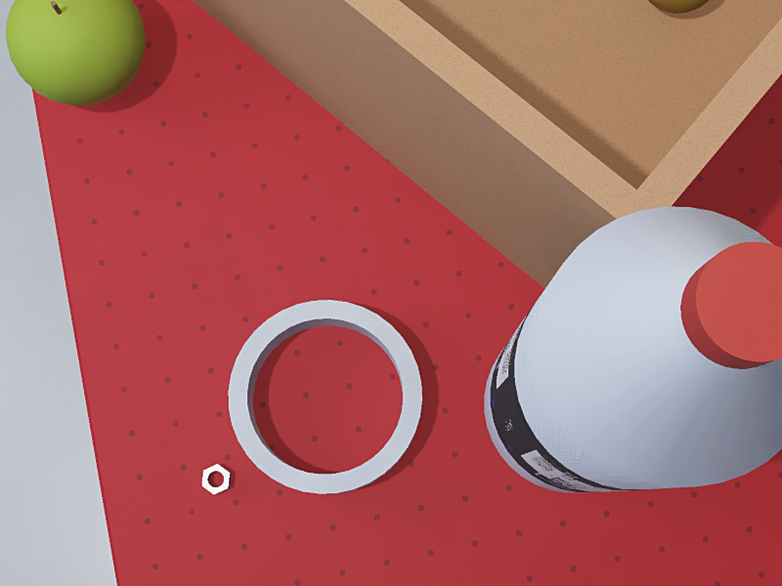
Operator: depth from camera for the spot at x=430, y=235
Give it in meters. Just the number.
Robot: 0.611
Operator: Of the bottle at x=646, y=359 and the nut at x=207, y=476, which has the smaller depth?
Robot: bottle
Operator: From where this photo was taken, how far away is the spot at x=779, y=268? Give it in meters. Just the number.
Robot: 0.290
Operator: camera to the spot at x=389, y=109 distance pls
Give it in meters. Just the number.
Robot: 0.535
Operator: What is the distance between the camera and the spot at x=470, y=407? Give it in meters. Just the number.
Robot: 0.595
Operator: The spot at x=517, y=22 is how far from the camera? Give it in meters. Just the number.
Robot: 0.628
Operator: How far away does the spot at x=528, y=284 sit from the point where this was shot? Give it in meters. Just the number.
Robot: 0.606
